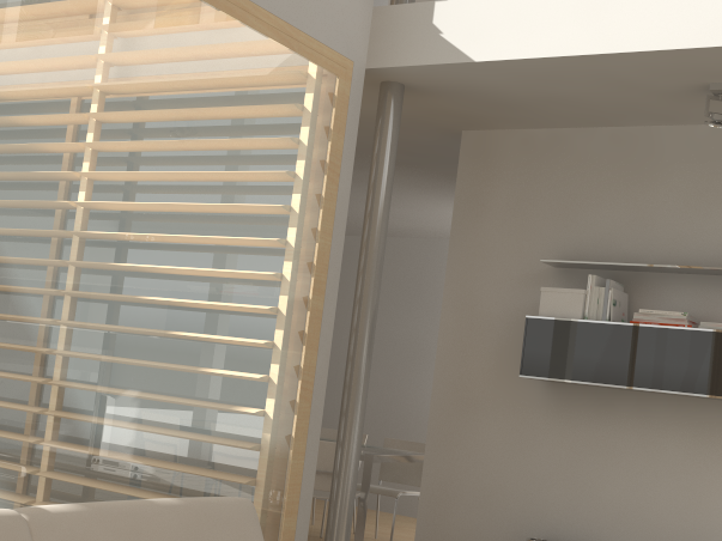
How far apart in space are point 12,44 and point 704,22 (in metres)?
2.59

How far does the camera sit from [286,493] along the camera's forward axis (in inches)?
184

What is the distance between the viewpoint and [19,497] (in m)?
3.47

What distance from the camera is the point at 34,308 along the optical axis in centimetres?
349

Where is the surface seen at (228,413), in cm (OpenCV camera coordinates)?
(-54, 58, 433)

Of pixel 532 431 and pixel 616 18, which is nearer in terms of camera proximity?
pixel 616 18

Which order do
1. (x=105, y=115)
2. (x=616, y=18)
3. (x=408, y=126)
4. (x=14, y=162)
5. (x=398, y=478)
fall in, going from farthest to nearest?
1. (x=398, y=478)
2. (x=408, y=126)
3. (x=616, y=18)
4. (x=105, y=115)
5. (x=14, y=162)

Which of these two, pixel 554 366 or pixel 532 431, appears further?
pixel 532 431

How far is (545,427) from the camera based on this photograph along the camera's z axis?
5.45 meters

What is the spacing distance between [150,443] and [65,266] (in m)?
0.78

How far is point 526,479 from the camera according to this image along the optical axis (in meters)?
5.47

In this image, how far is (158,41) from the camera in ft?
12.9

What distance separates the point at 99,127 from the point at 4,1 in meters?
0.52

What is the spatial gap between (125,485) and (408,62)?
2305mm

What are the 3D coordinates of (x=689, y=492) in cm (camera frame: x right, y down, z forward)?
(157, 106, 501)

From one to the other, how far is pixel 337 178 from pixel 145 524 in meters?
2.42

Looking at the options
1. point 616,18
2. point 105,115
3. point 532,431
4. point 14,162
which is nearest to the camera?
point 14,162

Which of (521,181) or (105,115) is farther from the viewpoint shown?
(521,181)

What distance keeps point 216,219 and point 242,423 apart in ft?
2.82

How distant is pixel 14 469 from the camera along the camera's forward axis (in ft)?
11.3

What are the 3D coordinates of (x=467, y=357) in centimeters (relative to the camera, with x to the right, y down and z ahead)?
(58, 47, 576)

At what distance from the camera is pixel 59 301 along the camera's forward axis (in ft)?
11.7

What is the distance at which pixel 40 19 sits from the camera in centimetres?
347
